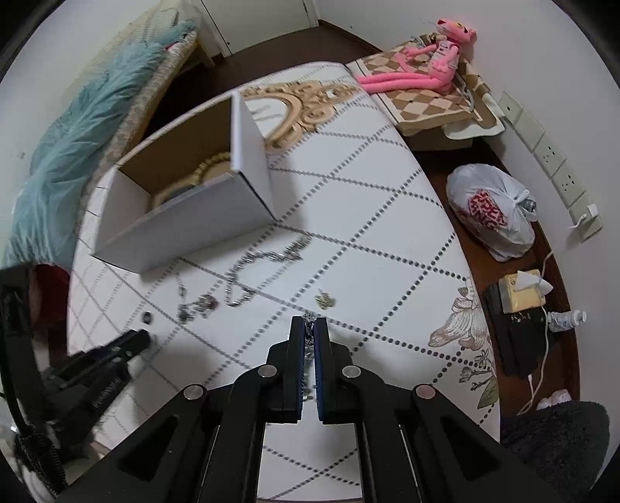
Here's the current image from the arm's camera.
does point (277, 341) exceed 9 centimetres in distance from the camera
yes
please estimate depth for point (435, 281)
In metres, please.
approx. 0.154 metres
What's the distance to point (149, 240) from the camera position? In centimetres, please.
approx. 17.2 centimetres
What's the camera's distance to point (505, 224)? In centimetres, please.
approx. 40.3 centimetres
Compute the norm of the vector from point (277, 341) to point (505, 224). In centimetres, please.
approx. 54.8 centimetres
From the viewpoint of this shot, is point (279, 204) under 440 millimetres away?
yes
